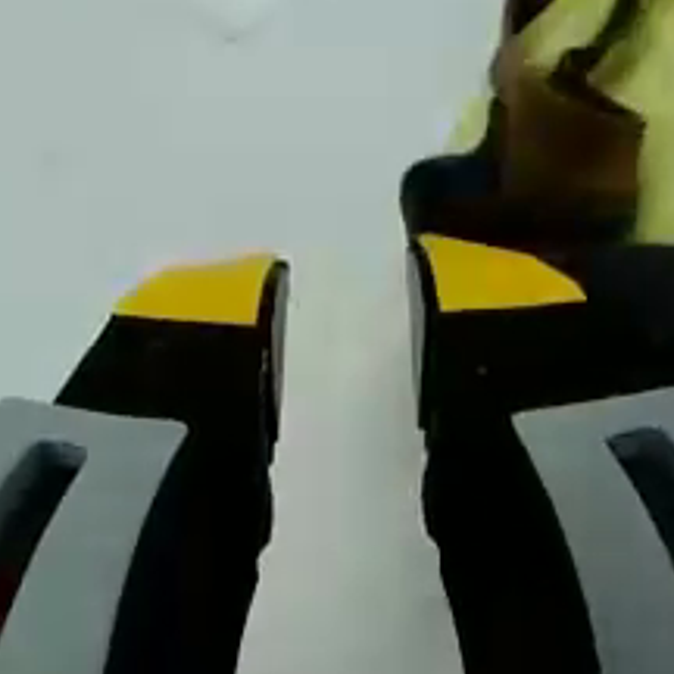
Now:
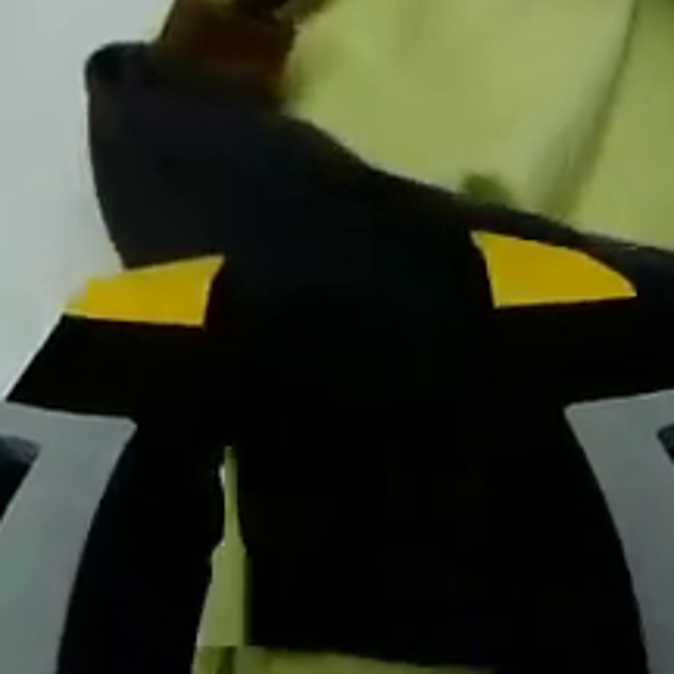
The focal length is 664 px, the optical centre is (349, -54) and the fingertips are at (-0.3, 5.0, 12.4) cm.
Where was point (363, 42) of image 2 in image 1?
out of view
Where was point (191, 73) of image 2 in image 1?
[556, 192]
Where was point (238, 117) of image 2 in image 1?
[640, 253]
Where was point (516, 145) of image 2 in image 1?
out of view
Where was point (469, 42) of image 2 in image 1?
out of view
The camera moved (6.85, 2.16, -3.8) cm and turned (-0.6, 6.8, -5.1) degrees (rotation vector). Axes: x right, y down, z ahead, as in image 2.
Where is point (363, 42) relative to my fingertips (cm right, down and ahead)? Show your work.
In image 1: out of view, so can't triangulate
Depth by eye ≈ 22.1 cm
Right of the camera = (x - centre x) × depth / focal length = (363 - 349) × 22.1 / 664 = 0.5 cm
Down from the camera = (y - centre y) × depth / focal length = (42 - (-54)) × 22.1 / 664 = 3.2 cm
Offset = (right, down, depth) - fingertips = (0.5, 3.2, 22.1) - (-0.3, 5.0, 12.4) = (0.8, -1.8, 9.7) cm
Between the fingers? no
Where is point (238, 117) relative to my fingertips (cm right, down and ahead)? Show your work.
In image 1: (640, 253)
Lens distortion: too large to triangulate
Depth by eye ≈ 15.4 cm
Right of the camera ≈ -2.7 cm
Down from the camera ≈ 4.1 cm
Offset = (right, down, depth) - fingertips = (-2.7, 4.1, 15.4) - (-0.3, 5.0, 12.4) = (-2.4, -0.9, 3.0) cm
Between the fingers? no
